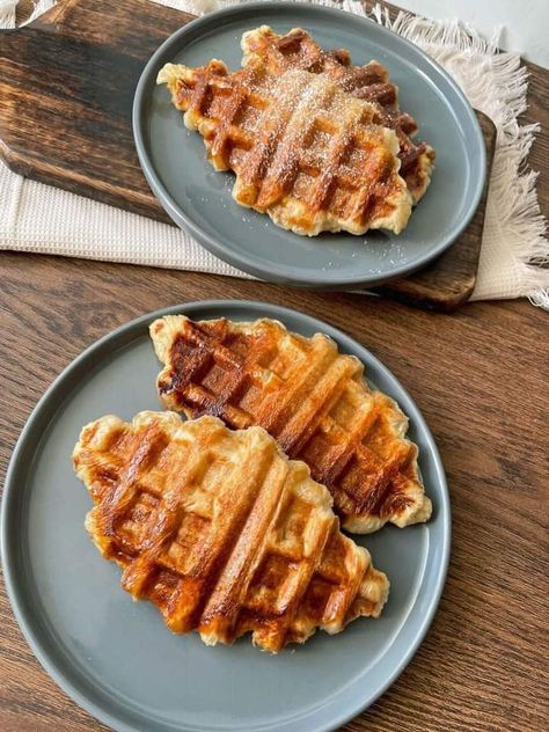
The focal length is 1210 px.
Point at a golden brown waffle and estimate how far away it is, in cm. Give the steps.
Location: (221, 529)
Endpoints: (78, 444), (377, 615)
Apparent size = √((377 − 78)² + (615 − 444)²) = 344 px
Real size ≈ 15.0 cm
Distance = focal length × real size / apparent size = 1210 × 15.0 / 344 = 52.8 cm
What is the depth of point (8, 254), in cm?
63.3
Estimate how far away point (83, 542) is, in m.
0.55
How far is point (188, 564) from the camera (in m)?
0.52
